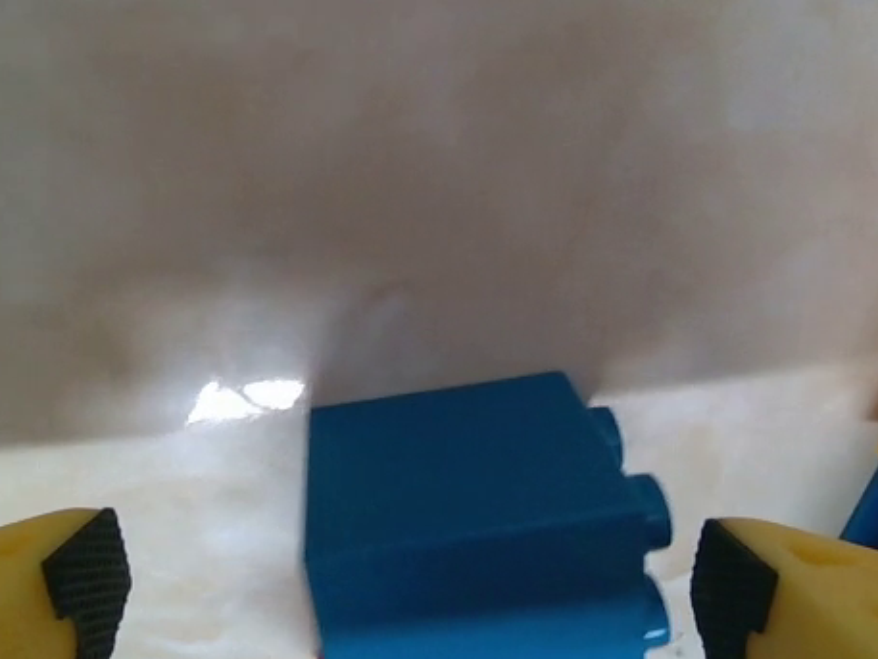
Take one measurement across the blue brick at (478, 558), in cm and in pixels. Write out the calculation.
Actual size ~ 4.2 cm
Edge pixels: (308, 584), (671, 530)
Apparent size = sqrt((671 - 308)**2 + (584 - 530)**2) = 367 px
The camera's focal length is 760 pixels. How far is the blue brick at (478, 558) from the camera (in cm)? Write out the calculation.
Depth = focal length * actual size / apparent size = 760 * 4.2 / 367 = 8.7 cm
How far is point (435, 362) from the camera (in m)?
0.109
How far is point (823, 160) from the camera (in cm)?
10.3
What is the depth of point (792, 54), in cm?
9.7
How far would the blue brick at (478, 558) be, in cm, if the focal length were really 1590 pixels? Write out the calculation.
Depth = focal length * actual size / apparent size = 1590 * 4.2 / 367 = 18.2 cm
